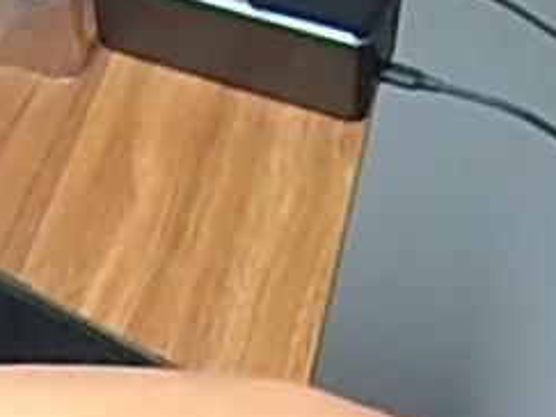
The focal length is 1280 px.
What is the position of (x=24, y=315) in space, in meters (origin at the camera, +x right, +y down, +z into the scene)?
(-0.097, 0.041, 0.483)

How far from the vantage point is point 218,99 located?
573mm

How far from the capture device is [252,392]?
23.5 centimetres

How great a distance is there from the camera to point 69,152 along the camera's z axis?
21.56 inches

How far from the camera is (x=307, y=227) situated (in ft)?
1.731

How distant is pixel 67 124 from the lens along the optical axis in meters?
0.558

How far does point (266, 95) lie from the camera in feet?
1.880

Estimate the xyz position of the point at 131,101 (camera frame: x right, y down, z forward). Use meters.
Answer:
(-0.066, -0.048, 0.569)

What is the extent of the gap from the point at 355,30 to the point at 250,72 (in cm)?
6.2

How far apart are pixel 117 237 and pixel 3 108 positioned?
9.1cm

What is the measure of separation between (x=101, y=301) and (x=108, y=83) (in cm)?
11.9

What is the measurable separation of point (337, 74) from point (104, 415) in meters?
0.350

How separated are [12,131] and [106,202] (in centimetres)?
5.9

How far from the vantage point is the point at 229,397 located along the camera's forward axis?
0.758 feet

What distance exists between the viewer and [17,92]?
0.569 meters

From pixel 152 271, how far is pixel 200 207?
0.038m

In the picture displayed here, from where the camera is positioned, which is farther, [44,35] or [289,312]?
[44,35]

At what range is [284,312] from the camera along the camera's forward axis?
1.640 ft

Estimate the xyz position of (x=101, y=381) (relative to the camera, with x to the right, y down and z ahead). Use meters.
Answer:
(-0.031, 0.031, 0.226)
